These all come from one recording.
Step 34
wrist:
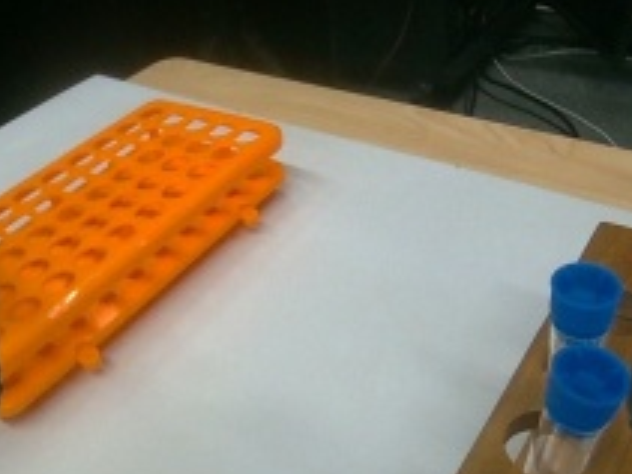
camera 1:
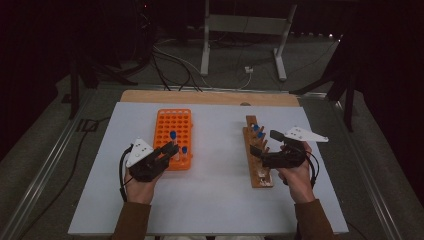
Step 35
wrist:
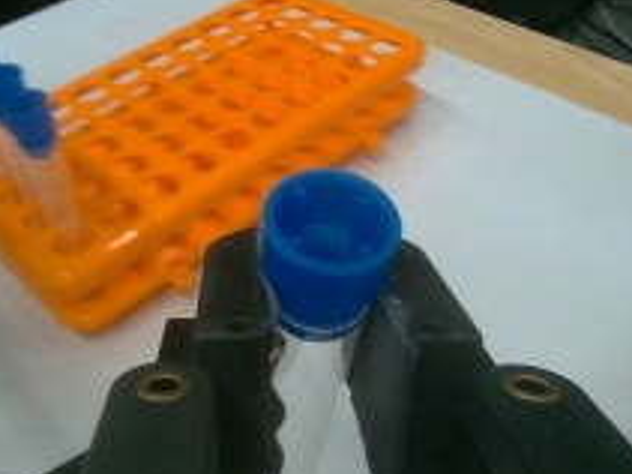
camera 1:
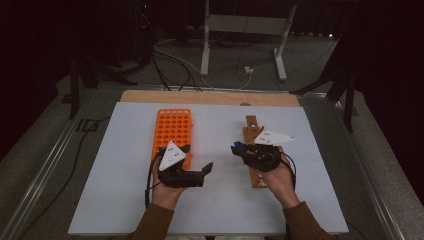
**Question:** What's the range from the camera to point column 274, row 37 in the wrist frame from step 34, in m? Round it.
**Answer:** 1.7 m

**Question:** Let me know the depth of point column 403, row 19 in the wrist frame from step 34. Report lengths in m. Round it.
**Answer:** 1.6 m

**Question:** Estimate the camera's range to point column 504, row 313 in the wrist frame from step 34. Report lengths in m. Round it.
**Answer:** 0.3 m

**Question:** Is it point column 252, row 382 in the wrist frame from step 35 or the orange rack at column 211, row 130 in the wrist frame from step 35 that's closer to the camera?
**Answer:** point column 252, row 382 in the wrist frame from step 35

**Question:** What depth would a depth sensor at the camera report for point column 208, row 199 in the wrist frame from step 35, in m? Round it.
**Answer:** 0.3 m

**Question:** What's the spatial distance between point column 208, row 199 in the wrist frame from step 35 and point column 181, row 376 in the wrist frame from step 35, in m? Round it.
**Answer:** 0.2 m

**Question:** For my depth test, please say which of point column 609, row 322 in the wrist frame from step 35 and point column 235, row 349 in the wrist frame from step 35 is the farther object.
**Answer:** point column 609, row 322 in the wrist frame from step 35

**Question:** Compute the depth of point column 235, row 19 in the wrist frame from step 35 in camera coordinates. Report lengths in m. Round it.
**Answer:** 0.4 m

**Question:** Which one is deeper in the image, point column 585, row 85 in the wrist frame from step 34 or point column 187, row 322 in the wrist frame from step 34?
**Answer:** point column 585, row 85 in the wrist frame from step 34

